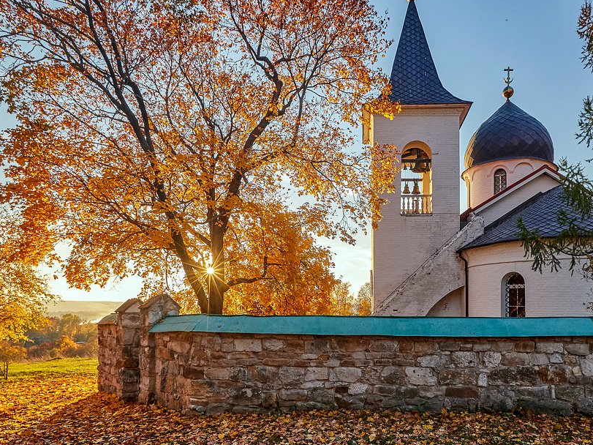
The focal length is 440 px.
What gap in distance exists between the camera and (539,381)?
5561 millimetres

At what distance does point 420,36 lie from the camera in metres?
16.1

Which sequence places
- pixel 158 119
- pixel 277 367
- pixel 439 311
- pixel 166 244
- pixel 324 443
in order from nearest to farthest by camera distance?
1. pixel 324 443
2. pixel 277 367
3. pixel 166 244
4. pixel 158 119
5. pixel 439 311

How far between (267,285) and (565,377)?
24.1 ft

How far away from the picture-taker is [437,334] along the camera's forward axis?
576cm

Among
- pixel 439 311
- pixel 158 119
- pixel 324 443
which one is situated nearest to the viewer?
pixel 324 443

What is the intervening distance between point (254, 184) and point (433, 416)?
7.11 meters

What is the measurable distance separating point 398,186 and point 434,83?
4032 millimetres

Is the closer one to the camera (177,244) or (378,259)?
(177,244)

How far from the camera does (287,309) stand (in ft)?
38.3

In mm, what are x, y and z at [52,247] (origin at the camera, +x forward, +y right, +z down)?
(9785, -5170, 549)

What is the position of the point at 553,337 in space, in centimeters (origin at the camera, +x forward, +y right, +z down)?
(556, 343, 152)

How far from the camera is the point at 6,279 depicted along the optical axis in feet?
49.9

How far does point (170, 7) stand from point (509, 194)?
1216 centimetres

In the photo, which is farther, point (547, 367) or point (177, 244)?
point (177, 244)

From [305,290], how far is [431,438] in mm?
6609

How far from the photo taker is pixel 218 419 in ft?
19.6

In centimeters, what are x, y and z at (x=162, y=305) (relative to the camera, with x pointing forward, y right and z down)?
(770, -228, 143)

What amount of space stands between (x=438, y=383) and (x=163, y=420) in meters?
3.88

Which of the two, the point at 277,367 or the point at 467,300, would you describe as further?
the point at 467,300

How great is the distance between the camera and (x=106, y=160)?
32.2 ft

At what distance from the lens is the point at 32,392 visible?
1027 centimetres

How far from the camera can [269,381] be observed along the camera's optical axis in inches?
242
